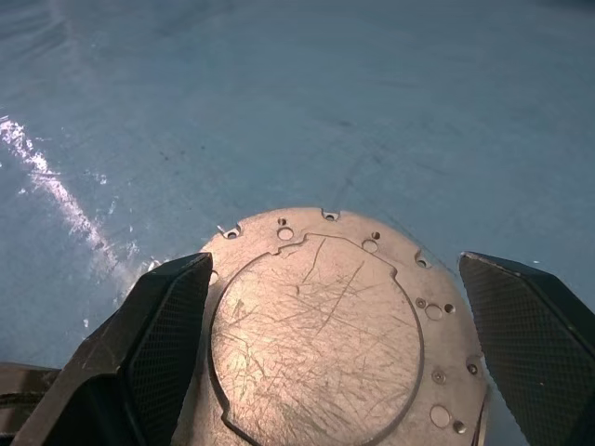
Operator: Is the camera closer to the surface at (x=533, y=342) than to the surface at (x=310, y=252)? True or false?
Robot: True
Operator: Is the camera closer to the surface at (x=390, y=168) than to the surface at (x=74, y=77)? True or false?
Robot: True
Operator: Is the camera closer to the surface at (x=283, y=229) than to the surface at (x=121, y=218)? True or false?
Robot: True
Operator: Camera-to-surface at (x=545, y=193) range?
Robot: Around 18.9 cm
